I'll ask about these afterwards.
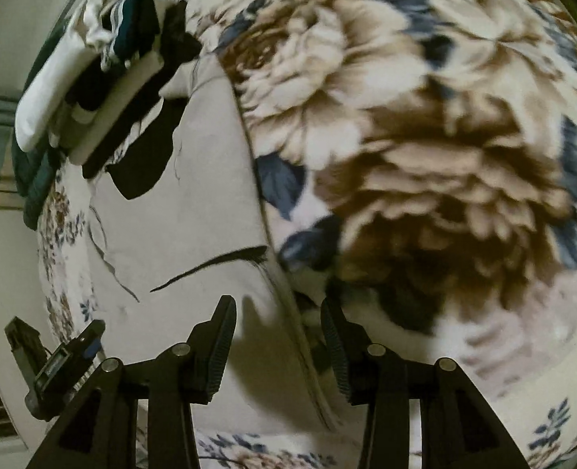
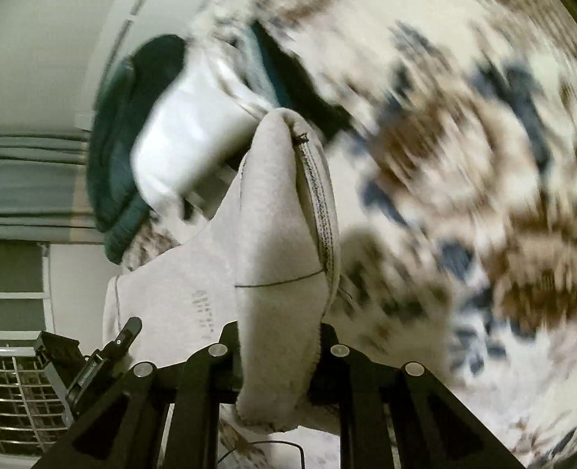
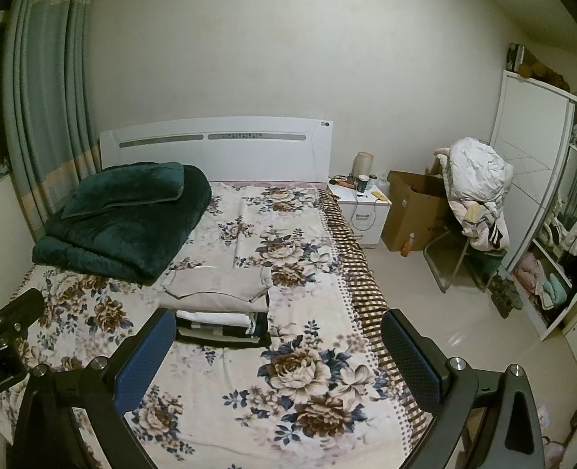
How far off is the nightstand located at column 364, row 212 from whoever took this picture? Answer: around 1642 mm
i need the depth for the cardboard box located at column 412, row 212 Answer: around 1655 mm
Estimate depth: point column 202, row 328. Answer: around 633 mm
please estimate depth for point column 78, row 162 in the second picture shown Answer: around 1130 mm
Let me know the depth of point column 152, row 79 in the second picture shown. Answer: around 576 mm
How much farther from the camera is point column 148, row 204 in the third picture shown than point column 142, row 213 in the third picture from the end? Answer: 776 mm
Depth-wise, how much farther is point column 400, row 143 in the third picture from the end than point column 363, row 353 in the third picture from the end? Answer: around 41 mm
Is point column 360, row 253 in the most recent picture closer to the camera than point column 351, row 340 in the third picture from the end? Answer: no
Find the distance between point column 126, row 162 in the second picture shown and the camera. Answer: around 550 mm
